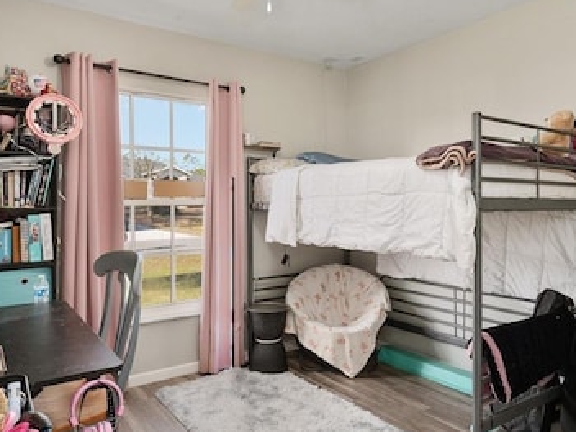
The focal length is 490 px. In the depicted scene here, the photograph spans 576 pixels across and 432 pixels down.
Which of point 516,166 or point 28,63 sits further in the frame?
point 28,63

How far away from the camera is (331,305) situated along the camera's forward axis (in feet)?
12.8

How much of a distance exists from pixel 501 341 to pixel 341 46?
248 centimetres

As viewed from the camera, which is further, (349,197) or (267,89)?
(267,89)

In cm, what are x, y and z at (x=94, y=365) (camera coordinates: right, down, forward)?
(-61, 48, 165)

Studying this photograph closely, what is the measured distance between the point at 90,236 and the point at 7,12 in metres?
1.39

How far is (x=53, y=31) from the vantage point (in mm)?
3126

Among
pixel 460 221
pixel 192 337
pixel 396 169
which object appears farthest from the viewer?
pixel 192 337

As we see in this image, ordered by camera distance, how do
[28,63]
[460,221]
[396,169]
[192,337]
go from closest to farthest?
[460,221], [396,169], [28,63], [192,337]

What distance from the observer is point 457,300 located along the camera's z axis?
333 centimetres

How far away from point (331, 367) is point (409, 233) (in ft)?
5.11

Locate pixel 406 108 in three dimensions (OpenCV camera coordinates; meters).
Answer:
(0.93, -0.83, 3.72)

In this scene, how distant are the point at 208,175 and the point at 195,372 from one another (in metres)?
1.41

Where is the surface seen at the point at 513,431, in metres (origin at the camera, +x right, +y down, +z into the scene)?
(1.21, 1.15, 2.58)

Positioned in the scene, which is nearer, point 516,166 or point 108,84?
point 516,166

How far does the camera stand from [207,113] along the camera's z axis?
3613mm

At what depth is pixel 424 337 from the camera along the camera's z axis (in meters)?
3.62

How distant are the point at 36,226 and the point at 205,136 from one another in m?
1.29

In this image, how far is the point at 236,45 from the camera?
12.3ft

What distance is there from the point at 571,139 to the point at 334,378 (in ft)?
7.05

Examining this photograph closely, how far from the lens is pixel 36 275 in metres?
2.89

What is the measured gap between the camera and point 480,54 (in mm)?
3134

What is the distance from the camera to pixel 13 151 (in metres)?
2.81
